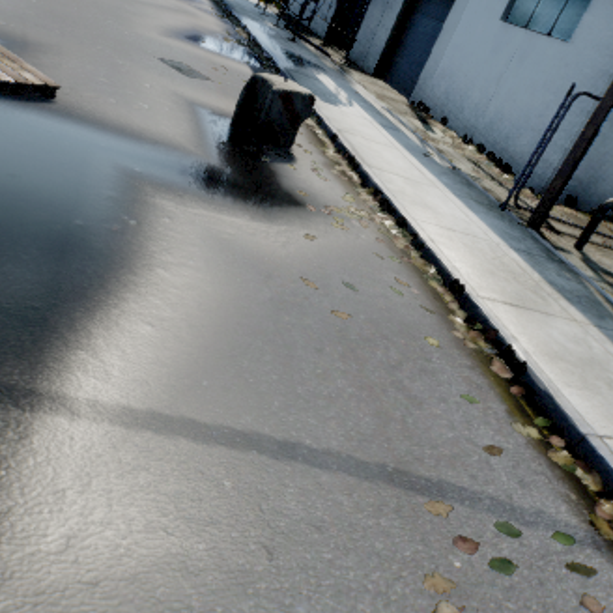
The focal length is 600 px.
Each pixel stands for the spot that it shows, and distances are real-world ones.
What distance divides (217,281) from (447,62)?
46.2 feet

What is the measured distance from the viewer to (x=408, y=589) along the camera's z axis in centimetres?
293

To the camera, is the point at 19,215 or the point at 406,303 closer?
the point at 19,215

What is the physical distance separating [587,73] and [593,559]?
10.6m

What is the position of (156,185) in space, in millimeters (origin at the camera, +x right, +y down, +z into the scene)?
(-1473, -1196, 5785)

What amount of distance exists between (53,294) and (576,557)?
3.53 meters

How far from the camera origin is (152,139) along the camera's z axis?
6879mm

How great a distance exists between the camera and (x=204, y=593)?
8.23 ft

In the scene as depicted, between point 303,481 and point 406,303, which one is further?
point 406,303

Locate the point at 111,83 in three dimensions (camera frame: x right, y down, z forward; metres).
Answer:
(-2.73, -3.14, 8.18)

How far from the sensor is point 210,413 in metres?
3.40

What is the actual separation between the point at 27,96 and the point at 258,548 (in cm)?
580

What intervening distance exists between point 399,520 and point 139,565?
4.66 feet

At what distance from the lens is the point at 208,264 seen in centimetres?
486

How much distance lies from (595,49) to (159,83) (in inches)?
330

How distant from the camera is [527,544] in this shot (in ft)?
11.6

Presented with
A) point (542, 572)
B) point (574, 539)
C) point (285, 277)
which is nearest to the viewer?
point (542, 572)

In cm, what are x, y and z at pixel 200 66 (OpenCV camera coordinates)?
(-209, -478, 1156)

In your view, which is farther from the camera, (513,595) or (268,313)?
(268,313)

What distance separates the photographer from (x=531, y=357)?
528 cm

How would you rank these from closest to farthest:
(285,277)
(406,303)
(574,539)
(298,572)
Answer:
(298,572) < (574,539) < (285,277) < (406,303)

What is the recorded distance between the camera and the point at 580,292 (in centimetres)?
761

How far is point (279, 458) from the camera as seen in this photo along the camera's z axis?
10.9ft
